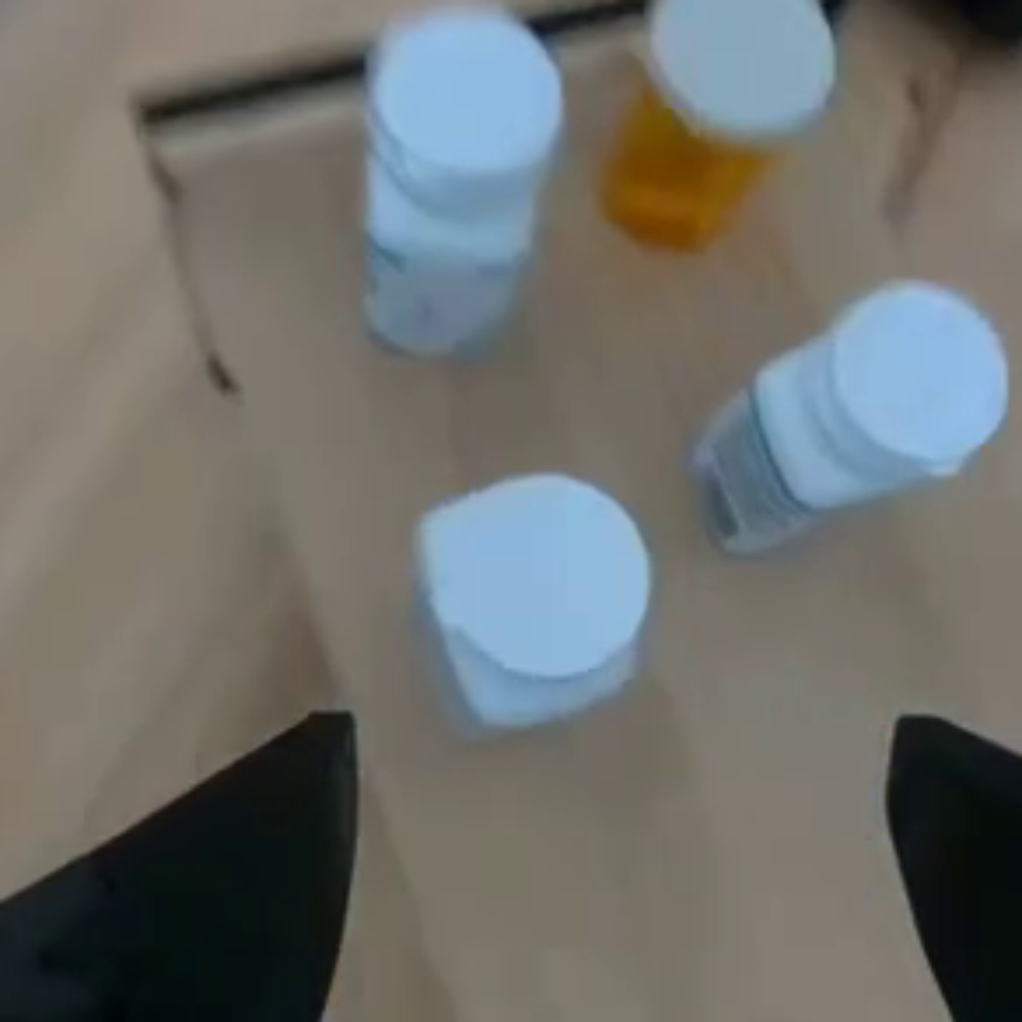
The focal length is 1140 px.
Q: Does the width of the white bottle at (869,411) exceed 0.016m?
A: yes
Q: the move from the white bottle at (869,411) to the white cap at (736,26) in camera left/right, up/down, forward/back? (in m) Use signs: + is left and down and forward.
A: [0.021, -0.097, 0.035]
